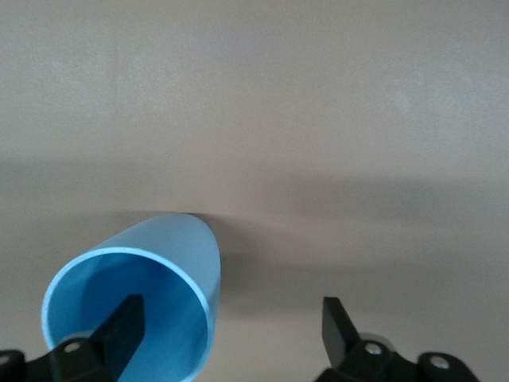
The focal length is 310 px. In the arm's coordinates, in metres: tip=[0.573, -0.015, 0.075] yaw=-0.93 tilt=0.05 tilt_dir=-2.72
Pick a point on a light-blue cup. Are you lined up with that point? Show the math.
Light-blue cup: pixel (163, 259)
Going straight down, the gripper lands at: (242, 252)
Error right in the picture ≈ -0.029 m
Error up in the picture ≈ 0.036 m, ignoring height (the point only appears below the landing spot because of the viewpoint)
Picture right, in the arm's axes = (cos(yaw), sin(yaw)) = (cos(-0.93), sin(-0.93)) = (0.598, -0.802)
Picture up, in the arm's axes = (-sin(yaw), cos(yaw)) = (0.802, 0.598)
Move = error right · picture right + error up · picture up = -0.029 · (0.598, -0.802) + 0.036 · (0.802, 0.598) = (0.012, 0.045) m
New position = tip + move = (0.573, -0.015) + (0.012, 0.045) = (0.585, 0.030) m
Length of the move = √(0.012² + 0.045²) = 0.047 m
Lined up (within 0.02 m)? 0.047 ≥ 0.02, so no
